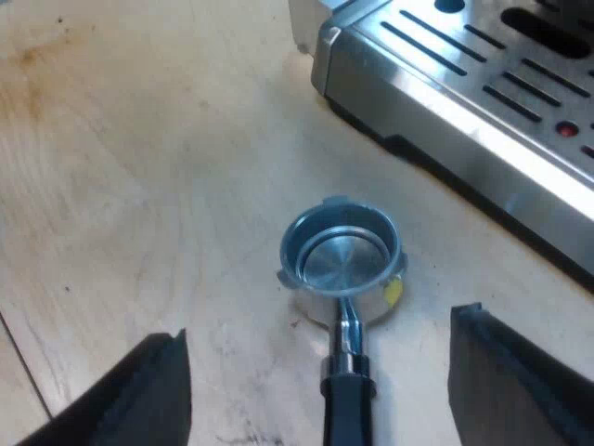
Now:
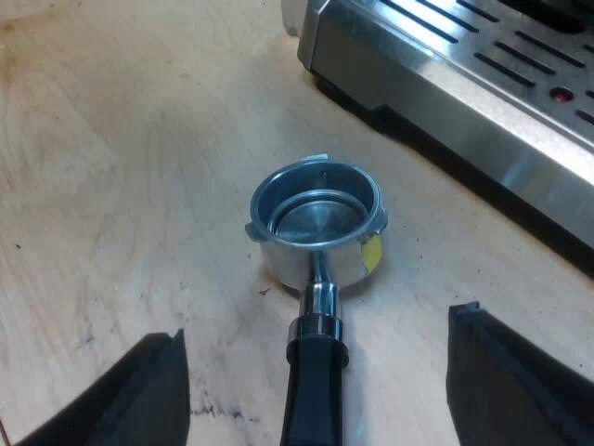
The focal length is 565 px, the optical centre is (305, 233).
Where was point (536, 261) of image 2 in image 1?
[547, 283]
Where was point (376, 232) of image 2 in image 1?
[397, 277]
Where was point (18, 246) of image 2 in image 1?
[67, 289]
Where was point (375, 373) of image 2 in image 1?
[401, 400]
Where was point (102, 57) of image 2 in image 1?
[123, 86]
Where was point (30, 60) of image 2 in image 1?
[54, 93]
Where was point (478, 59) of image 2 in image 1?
[487, 93]
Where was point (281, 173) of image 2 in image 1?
[306, 216]
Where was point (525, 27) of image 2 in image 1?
[531, 53]
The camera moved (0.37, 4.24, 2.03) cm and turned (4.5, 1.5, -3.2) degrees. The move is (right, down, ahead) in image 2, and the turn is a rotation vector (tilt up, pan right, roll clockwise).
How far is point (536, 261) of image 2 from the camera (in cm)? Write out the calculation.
Match in image 1: (547, 283)
Lens distortion: small
Without the rotation = (547, 283) rotated by (-4.5, -1.5, 3.2) degrees = (528, 340)
Disparity in y = 340 - 261 = 79 px
Pixels from centre = 340 - 233 = 107 px
Depth = (focal length × move down - pixels from centre × move ahead) / disparity = (565 × 4.24 - 107 × 2.03) / 79 = (2395.6 - 217.21) / 79 = 2178.39 / 79 = 27.6 cm
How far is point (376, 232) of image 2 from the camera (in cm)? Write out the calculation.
Match in image 1: (397, 277)
Lens distortion: small
Without the rotation = (397, 277) rotated by (-4.5, -1.5, 3.2) degrees = (379, 326)
Disparity in y = 326 - 232 = 94 px
Pixels from centre = 326 - 233 = 93 px
Depth = (focal length × move down - pixels from centre × move ahead) / disparity = (565 × 4.24 - 93 × 2.03) / 94 = (2395.6 - 188.79) / 94 = 2206.81 / 94 = 23.5 cm
